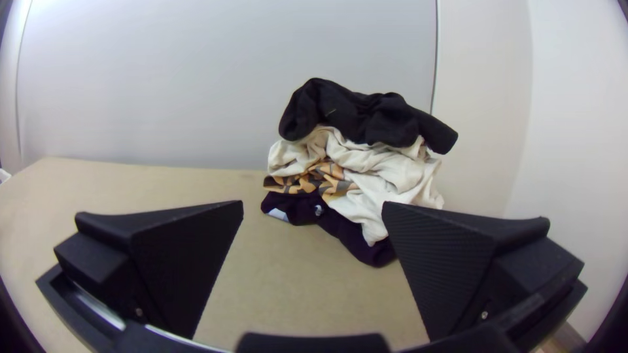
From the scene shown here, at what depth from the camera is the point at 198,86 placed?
1.714 feet

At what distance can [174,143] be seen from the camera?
538 millimetres

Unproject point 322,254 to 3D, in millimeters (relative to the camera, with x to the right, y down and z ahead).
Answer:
(10, 142, 281)

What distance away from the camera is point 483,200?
84.9 cm

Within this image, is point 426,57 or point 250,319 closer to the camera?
point 250,319

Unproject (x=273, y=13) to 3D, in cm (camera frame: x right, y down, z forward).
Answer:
(-11.1, -36.6, 51.5)

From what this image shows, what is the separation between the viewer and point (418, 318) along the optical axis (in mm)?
170

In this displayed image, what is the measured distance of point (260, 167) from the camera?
614 mm

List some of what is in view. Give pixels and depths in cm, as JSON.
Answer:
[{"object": "black garment", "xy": [366, 115], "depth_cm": 29.6}]

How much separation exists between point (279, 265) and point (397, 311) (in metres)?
0.15

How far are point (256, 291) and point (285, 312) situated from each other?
43mm

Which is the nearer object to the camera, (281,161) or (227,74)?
(281,161)

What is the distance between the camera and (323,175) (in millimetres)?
314

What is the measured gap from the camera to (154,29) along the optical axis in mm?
438

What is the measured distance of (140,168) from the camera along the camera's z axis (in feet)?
1.53

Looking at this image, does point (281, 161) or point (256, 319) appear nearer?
point (256, 319)

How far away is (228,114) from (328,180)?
0.38 meters

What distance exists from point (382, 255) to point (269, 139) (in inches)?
17.09
